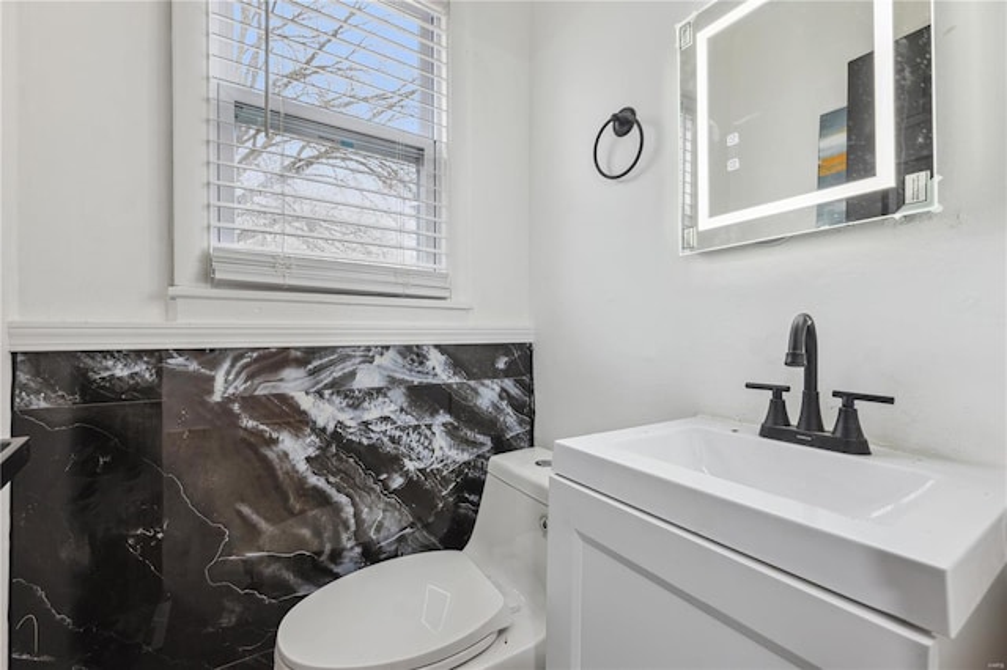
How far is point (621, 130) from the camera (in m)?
1.169
